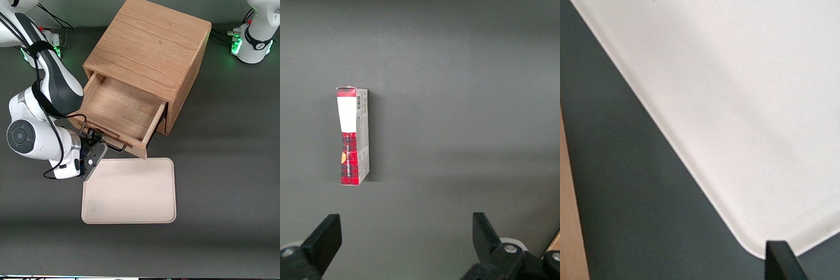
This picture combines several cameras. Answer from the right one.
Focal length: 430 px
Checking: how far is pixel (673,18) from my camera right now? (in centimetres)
37.1
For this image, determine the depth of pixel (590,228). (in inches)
16.6
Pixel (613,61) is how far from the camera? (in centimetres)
39.0
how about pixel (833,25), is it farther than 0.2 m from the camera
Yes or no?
Yes.
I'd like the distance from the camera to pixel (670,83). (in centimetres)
38.0
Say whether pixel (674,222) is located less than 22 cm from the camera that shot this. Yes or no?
No.
